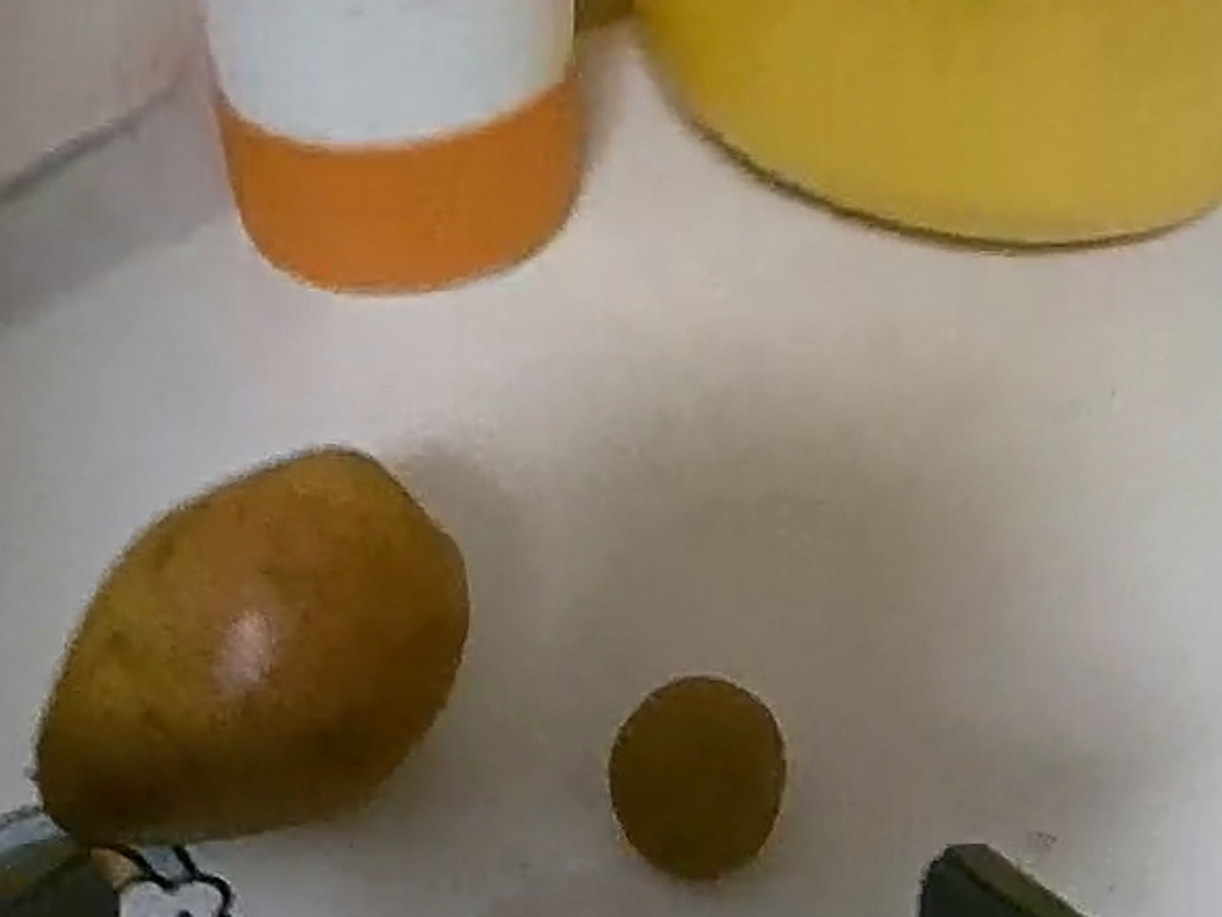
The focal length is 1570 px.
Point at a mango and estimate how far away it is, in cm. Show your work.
Location: (260, 650)
Edges: (51, 689), (470, 605)
Apparent span = sqrt((470 - 51)^2 + (689 - 605)^2) = 427 px
Physical span ≈ 6.4 cm
Distance = focal length * physical span / apparent span = 1570 * 6.4 / 427 = 23.5 cm
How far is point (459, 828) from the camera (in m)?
0.247
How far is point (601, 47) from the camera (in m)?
0.423
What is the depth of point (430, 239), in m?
0.329
